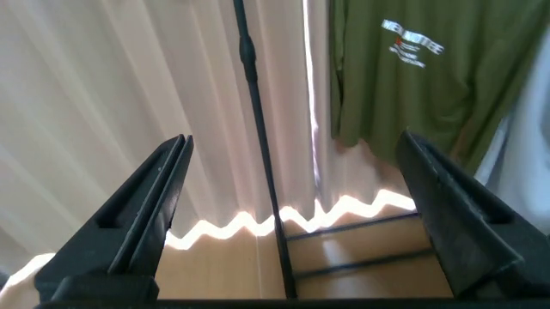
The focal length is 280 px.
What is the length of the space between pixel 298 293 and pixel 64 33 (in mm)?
1055

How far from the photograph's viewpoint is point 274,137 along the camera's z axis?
3.351 ft

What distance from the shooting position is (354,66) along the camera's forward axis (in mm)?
788

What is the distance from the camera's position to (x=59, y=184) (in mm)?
1002

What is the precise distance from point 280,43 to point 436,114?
1.449ft

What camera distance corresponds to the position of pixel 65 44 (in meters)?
0.706

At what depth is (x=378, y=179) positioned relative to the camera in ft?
3.845

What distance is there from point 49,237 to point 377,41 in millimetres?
1454

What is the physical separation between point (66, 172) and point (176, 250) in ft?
1.758

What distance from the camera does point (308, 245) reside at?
117.0 cm

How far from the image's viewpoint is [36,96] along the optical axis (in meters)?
0.790

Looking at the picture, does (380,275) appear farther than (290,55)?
Yes

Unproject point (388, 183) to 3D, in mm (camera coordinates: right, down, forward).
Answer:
(490, 125, 1197)

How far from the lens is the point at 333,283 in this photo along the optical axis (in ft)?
3.400

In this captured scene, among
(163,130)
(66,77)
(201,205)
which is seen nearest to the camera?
(66,77)

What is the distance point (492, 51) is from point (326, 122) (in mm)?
498

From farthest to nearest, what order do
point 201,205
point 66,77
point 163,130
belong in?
point 201,205 > point 163,130 > point 66,77

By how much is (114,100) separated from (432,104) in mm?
850

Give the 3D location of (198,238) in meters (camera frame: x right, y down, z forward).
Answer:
(-0.328, 0.381, 1.276)

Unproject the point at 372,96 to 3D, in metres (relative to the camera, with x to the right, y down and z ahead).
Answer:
(0.286, -0.163, 0.807)

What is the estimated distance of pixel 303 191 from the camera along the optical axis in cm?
115.6

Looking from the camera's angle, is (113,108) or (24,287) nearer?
(113,108)
